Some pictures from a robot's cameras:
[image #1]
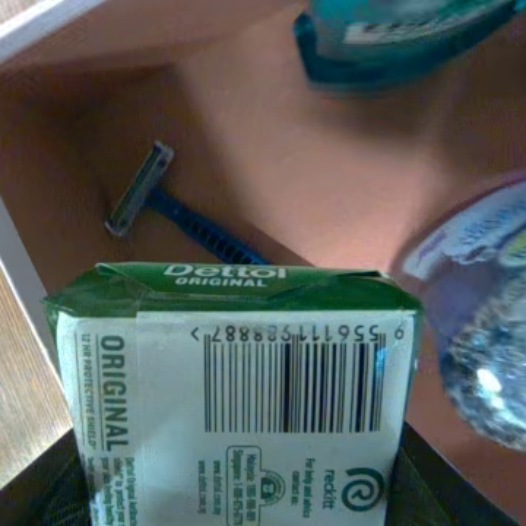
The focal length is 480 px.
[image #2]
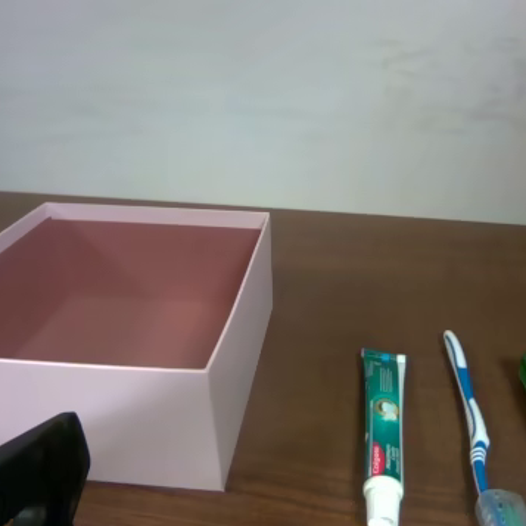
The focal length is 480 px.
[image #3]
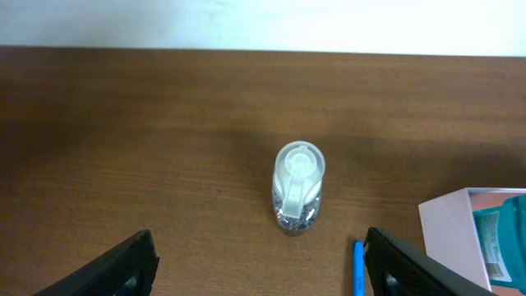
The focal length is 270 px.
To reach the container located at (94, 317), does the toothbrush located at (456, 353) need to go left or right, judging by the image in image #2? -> left
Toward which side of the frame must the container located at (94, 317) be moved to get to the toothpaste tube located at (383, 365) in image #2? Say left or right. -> right
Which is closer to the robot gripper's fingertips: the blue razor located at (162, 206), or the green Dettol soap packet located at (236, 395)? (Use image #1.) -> green Dettol soap packet
